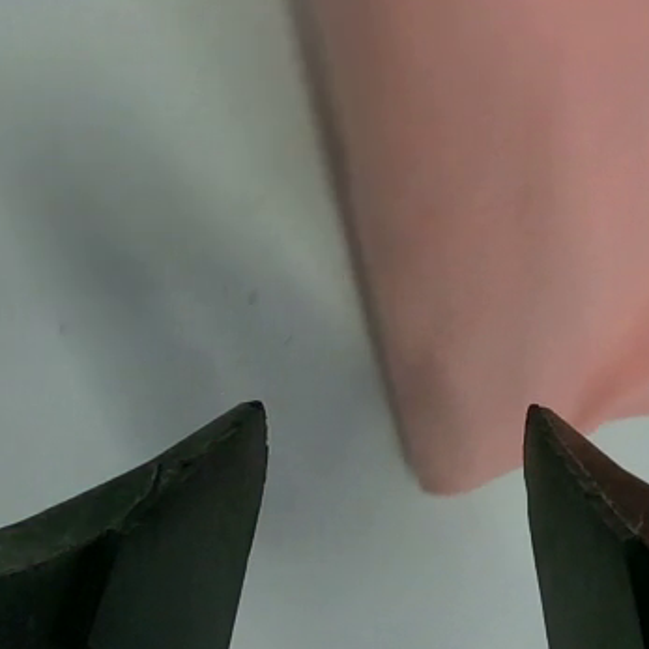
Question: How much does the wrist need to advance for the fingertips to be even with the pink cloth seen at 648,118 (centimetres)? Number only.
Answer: 7.9

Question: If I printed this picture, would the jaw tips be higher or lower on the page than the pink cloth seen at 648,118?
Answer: lower

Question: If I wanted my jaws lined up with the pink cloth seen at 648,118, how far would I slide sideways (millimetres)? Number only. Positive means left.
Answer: -62

